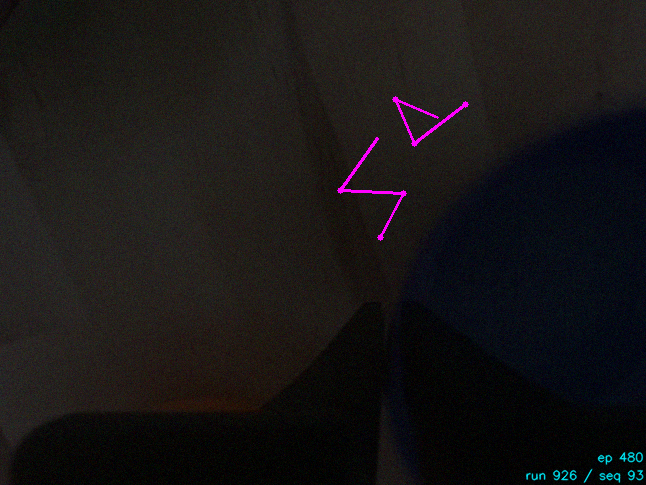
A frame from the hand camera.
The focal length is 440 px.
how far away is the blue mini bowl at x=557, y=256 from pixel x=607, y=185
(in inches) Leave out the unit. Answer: 1.0
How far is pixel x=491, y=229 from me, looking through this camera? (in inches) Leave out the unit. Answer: 5.3
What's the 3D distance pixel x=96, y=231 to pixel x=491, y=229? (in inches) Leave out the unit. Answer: 4.9
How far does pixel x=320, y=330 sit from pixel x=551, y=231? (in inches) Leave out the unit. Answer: 3.2
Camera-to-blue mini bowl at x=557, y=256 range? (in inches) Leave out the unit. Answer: 5.2
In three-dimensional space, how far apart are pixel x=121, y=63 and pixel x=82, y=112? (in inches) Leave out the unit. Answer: 0.7
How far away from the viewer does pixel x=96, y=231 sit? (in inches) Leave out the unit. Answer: 5.6
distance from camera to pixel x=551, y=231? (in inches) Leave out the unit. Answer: 5.2
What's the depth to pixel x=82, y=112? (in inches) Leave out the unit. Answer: 5.3
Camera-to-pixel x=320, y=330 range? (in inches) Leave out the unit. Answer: 5.8
